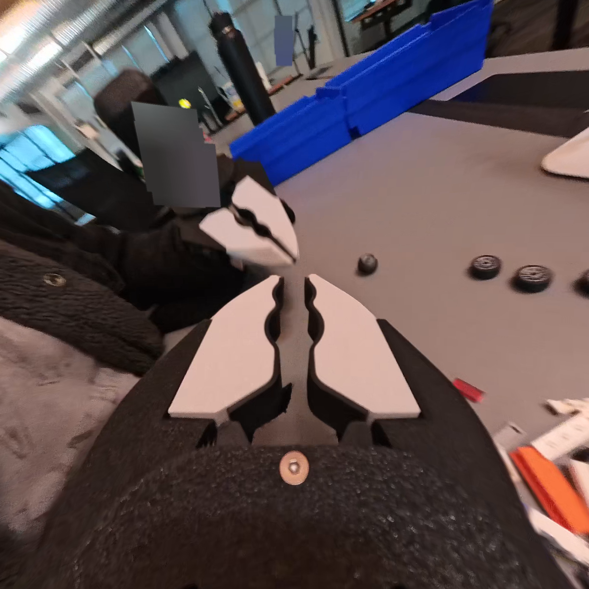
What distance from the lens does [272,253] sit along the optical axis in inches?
7.26

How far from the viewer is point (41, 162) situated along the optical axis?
4.769 meters

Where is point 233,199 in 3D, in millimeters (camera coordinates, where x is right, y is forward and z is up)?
(-52, 212, 82)

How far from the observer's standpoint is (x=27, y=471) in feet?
0.578

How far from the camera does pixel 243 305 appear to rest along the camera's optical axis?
102 mm

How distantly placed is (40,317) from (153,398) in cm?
24.1

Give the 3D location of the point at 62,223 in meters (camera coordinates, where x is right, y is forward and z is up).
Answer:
(-0.299, 0.318, 0.091)

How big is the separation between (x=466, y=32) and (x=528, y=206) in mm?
470

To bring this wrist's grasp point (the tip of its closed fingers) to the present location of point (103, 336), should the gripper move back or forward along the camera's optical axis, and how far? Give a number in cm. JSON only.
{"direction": "forward", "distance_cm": 11.8}

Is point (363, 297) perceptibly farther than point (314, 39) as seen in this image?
No

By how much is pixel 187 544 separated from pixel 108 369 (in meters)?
0.307

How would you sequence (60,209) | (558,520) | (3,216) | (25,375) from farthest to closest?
1. (60,209)
2. (3,216)
3. (25,375)
4. (558,520)

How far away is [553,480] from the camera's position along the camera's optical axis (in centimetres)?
11.7

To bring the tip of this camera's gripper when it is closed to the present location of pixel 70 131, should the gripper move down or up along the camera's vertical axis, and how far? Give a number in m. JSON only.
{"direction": "up", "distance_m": 3.243}

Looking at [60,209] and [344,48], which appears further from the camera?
[60,209]

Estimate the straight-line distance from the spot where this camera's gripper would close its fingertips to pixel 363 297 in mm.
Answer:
130

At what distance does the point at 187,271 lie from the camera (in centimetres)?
34.7

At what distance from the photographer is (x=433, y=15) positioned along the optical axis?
0.573 m

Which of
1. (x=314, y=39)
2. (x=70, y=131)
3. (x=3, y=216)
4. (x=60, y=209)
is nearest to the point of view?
(x=3, y=216)

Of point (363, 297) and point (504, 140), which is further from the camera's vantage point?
point (504, 140)

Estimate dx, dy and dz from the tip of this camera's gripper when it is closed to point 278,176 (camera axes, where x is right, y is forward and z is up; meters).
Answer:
(-0.039, 0.438, 0.269)

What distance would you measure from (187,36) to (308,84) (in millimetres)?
5902

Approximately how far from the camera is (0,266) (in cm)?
21.0

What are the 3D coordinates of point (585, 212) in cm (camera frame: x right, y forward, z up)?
(24.3, 20.7, 6.9)

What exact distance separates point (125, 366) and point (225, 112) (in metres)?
4.133

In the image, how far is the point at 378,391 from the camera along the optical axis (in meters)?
0.069

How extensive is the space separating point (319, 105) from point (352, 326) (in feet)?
1.866
